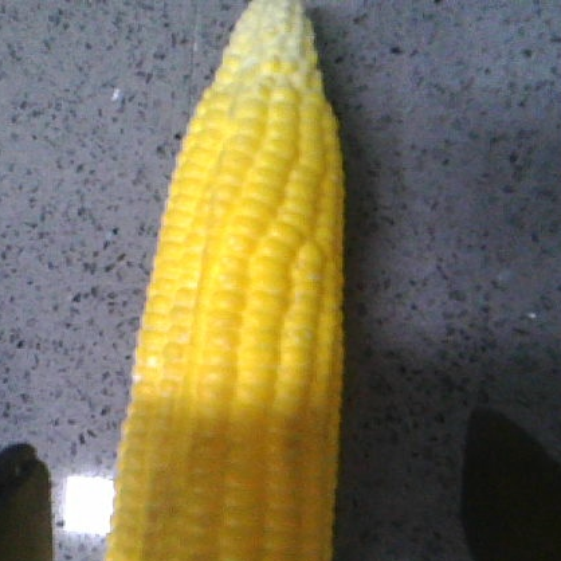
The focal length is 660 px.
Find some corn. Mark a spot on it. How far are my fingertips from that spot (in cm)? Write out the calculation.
Where the fingertips would meet: pixel (264, 487), depth ≈ 11.7 cm
Corn: pixel (220, 537), depth ≈ 13.3 cm
Ahead = object depth − fingertip depth = 13.3 − 11.7 = 1.6 cm
Right of the fingertips ≈ -0.8 cm
Down from the fingertips ≈ 1.4 cm
Distance = √(ahead² + right² + down²) = √(1.6² + (-0.8)² + 1.4²) = 2.3 cm
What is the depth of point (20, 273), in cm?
20.3
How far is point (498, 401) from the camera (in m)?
0.167
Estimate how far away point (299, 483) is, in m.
0.138
